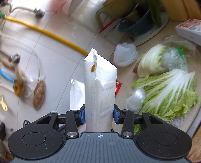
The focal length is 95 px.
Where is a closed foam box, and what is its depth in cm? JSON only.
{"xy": [100, 90], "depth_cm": 9.8}
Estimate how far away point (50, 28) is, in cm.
34.2
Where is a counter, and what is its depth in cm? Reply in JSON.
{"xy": [127, 75], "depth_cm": 36.4}
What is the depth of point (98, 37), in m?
0.43
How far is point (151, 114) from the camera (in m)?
0.08
